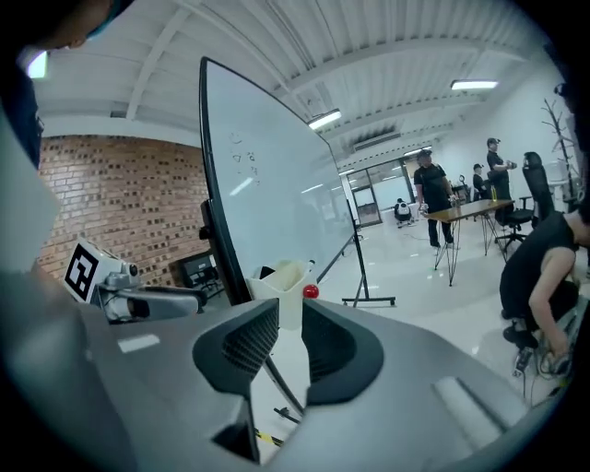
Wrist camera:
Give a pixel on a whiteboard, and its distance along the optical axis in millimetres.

column 266, row 194, 360 millimetres

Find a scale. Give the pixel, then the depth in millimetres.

Scale not found

